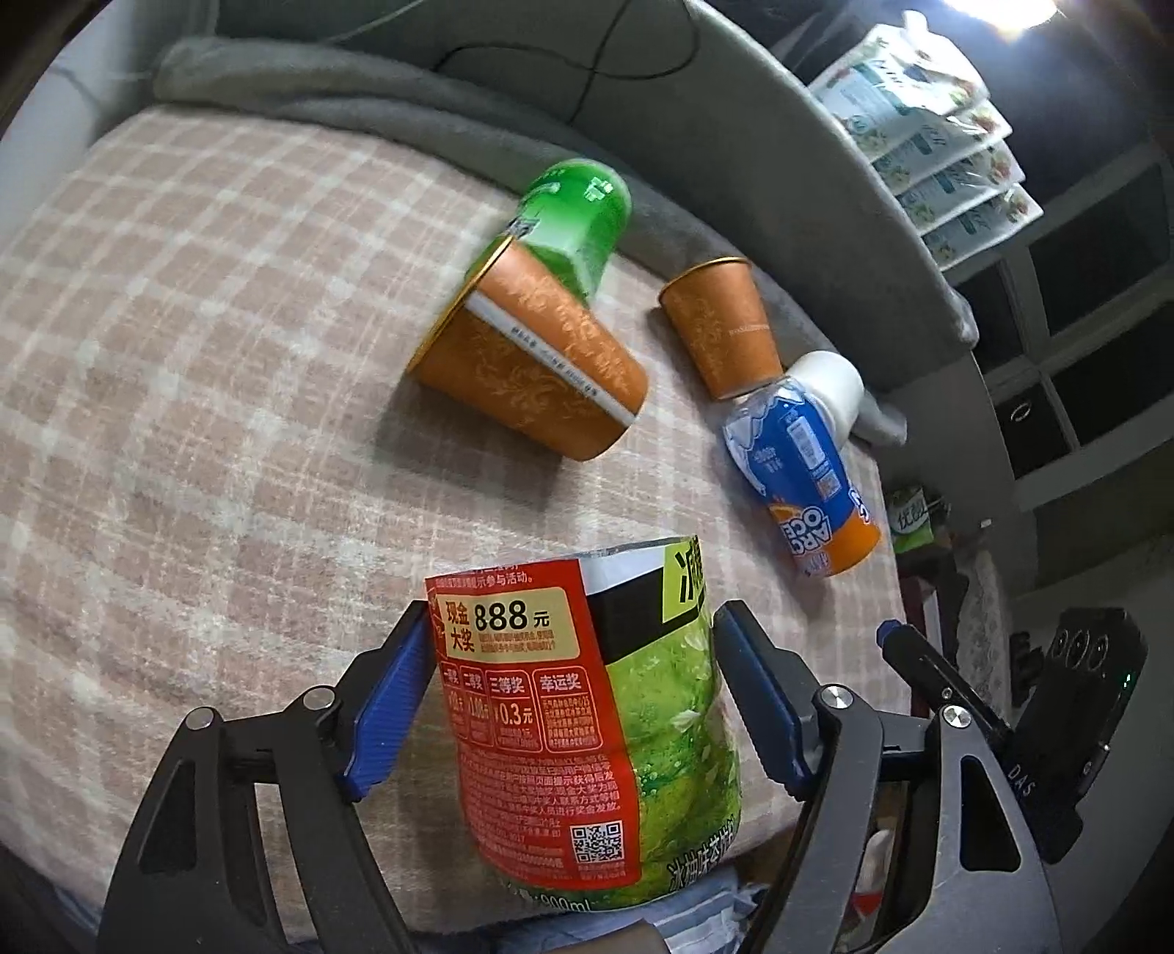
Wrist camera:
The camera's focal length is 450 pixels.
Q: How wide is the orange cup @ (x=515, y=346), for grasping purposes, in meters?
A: 0.054 meters
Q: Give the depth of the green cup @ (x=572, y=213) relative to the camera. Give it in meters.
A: 0.190 meters
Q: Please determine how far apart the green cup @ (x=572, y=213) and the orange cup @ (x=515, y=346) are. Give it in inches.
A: 3.8 inches
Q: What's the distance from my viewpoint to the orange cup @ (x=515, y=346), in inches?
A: 5.7 inches
